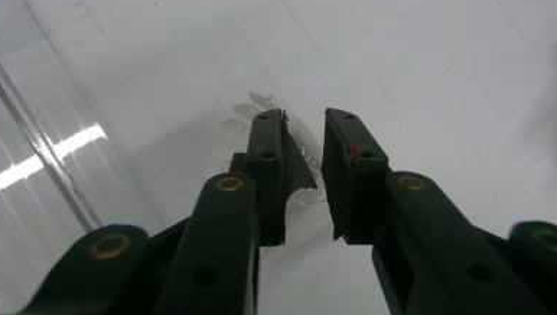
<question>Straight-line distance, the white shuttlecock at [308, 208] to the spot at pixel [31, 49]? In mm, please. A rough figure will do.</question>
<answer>157 mm or so.</answer>
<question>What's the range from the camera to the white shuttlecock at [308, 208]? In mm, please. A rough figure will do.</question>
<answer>Somewhere near 163 mm.</answer>
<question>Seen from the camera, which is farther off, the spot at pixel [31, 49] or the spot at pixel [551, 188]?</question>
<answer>That would be the spot at pixel [551, 188].</answer>
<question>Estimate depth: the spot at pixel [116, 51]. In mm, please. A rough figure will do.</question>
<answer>Looks like 160 mm.</answer>
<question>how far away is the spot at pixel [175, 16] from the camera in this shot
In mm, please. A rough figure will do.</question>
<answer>It's about 166 mm away.</answer>
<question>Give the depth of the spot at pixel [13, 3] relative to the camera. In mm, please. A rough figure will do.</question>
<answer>Its depth is about 157 mm.</answer>
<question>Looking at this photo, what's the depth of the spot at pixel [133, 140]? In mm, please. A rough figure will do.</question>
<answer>About 156 mm.</answer>
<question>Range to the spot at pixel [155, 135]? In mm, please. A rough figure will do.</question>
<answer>Estimated at 158 mm.</answer>
